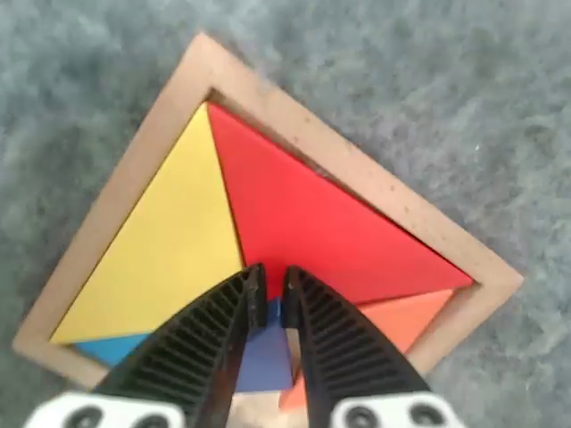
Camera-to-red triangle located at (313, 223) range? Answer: 0.130 meters.
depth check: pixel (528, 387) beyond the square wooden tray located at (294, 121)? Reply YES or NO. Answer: YES.
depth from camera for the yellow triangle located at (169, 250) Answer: 0.133 meters.
